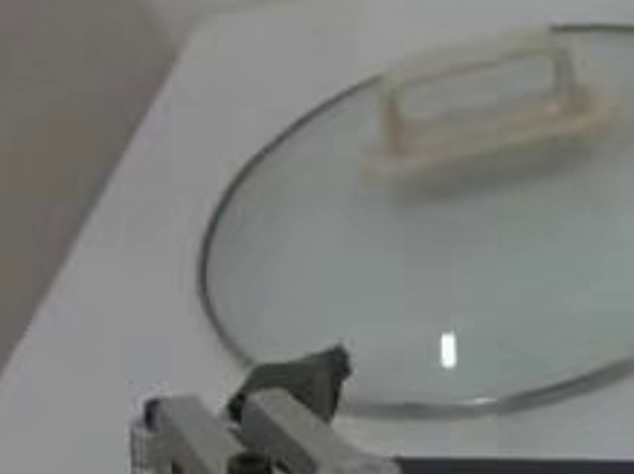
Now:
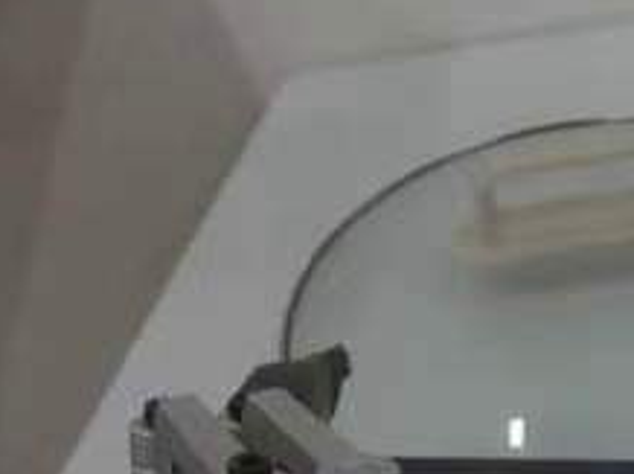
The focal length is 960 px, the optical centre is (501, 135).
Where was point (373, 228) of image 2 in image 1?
[287, 157]
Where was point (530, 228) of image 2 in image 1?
[438, 138]
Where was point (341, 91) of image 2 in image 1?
[253, 29]
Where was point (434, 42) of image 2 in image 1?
out of view
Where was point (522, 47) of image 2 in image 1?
out of view
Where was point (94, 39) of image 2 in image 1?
out of view
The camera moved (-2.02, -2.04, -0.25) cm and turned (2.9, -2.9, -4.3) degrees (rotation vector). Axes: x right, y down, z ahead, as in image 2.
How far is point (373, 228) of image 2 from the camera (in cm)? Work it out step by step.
Same point in image 1: (287, 157)
Lens distortion: small
Without the rotation = (287, 157) rotated by (-2.9, 2.9, 4.3) degrees = (334, 191)
Disparity in x = 334 − 373 = -39 px
Pixels from centre = 334 − 501 = -167 px
Depth = (focal length × move right − pixels from centre × move ahead) ÷ disparity = (960 × (-2.02) − (-167) × (-0.25)) ÷ (-39) = (-1939.2 − 41.75) ÷ (-39) = -1980.95 ÷ (-39) = 50.8 cm
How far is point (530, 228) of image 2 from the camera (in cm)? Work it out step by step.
Same point in image 1: (438, 138)
Lens distortion: small
Without the rotation = (438, 138) rotated by (-2.9, 2.9, 4.3) degrees = (485, 184)
Disparity in x = 485 − 530 = -45 px
Pixels from centre = 485 − 501 = -16 px
Depth = (focal length × move right − pixels from centre × move ahead) ÷ disparity = (960 × (-2.02) − (-16) × (-0.25)) ÷ (-45) = (-1939.2 − 4) ÷ (-45) = -1943.2 ÷ (-45) = 43.2 cm
